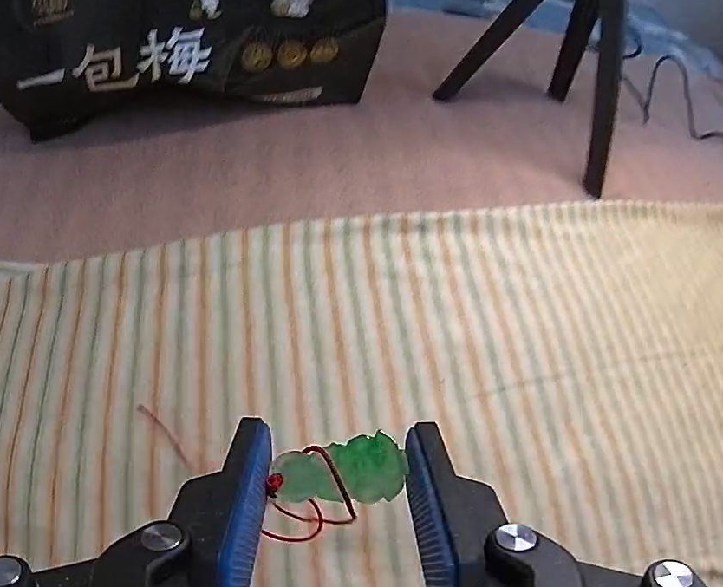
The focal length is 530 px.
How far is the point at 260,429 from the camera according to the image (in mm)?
113

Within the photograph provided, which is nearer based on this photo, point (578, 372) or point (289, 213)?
point (578, 372)

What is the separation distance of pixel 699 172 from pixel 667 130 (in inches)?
2.14

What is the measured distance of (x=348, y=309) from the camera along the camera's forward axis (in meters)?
0.229

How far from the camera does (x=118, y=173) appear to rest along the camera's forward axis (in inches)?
10.29

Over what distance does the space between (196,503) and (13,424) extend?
0.444 feet

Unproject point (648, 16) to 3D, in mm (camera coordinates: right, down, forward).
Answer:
(474, -451, 697)

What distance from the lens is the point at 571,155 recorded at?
1.136 ft

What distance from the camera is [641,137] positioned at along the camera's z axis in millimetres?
383

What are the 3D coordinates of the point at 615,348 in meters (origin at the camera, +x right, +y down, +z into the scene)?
(0.125, 0.027, 0.241)

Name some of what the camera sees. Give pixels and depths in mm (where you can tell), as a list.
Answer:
- green jade pendants [349, 466]: 113 mm
- striped cloth [504, 318]: 240 mm
- red cord [317, 520]

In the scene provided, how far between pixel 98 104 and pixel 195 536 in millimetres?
267

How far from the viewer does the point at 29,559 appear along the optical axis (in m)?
0.141

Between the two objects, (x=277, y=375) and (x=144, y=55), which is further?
(x=144, y=55)

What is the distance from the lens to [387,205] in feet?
0.906

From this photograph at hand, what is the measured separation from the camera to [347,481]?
11.2 cm

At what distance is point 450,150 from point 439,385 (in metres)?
0.165

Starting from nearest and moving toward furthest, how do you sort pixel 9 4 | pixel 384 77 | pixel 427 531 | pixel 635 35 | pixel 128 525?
pixel 427 531 < pixel 128 525 < pixel 9 4 < pixel 384 77 < pixel 635 35
